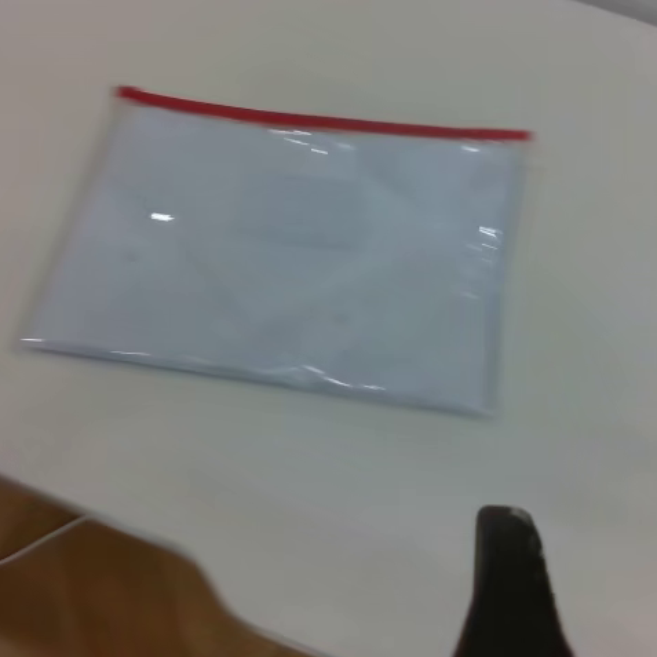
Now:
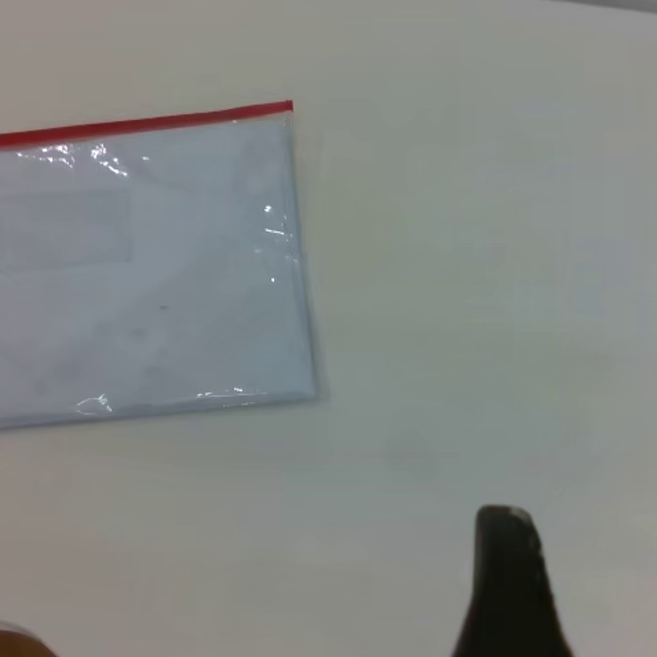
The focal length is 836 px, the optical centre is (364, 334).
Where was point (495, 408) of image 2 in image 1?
[654, 476]
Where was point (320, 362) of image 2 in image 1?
[496, 387]
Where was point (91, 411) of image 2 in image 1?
[292, 378]
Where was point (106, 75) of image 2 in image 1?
[367, 74]
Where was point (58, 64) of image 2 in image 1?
[327, 55]
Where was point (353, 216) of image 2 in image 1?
[560, 256]
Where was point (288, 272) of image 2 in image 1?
[487, 295]
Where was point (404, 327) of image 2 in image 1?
[584, 374]
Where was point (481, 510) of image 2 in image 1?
on the gripper
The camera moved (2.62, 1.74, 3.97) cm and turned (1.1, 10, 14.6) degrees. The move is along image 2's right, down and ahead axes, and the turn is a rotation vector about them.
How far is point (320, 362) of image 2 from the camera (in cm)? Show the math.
Same point in image 1: (496, 387)
Lens distortion: small
With the camera's turn undone = (496, 387) rotated by (-1.1, -10, -14.6) degrees = (362, 386)
Disparity in x = 362 - 320 = 42 px
Pixels from centre = 362 - 364 = -2 px
Depth = (focal length * move right - pixels from centre * move ahead) / disparity = (836 * 2.62 - (-2) * 3.97) / 42 = (2190.32 - (-7.94)) / 42 = 2198.26 / 42 = 52.3 cm
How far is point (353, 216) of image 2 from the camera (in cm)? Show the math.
Same point in image 1: (560, 256)
Lens distortion: small
With the camera's turn undone = (560, 256) rotated by (-1.1, -10, -14.6) degrees = (389, 246)
Disparity in x = 389 - 353 = 36 px
Pixels from centre = 389 - 364 = 25 px
Depth = (focal length * move right - pixels from centre * move ahead) / disparity = (836 * 2.62 - 25 * 3.97) / 36 = (2190.32 - 99.25) / 36 = 2091.07 / 36 = 58.1 cm
